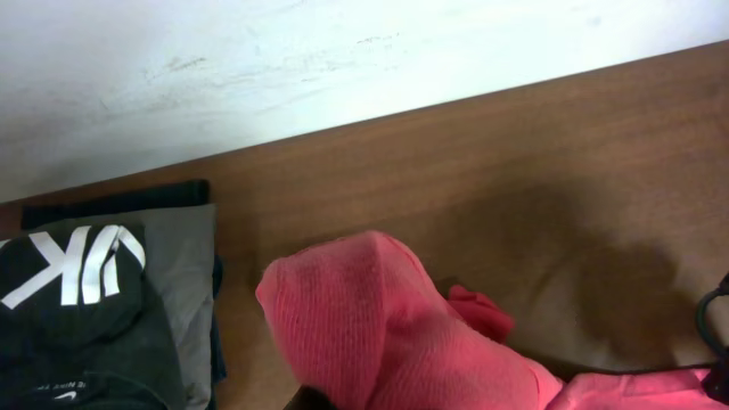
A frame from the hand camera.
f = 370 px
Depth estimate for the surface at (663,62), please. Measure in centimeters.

51.6

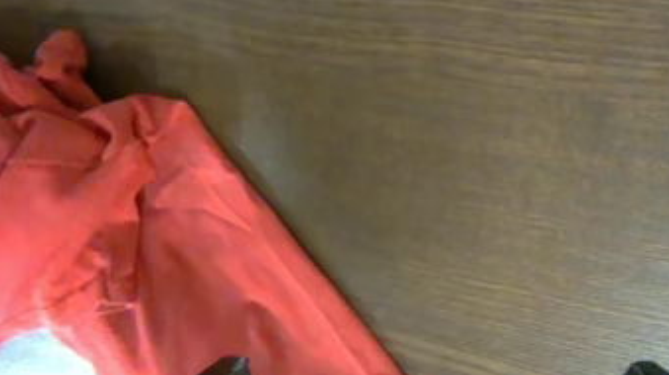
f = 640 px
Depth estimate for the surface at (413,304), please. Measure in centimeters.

33.3

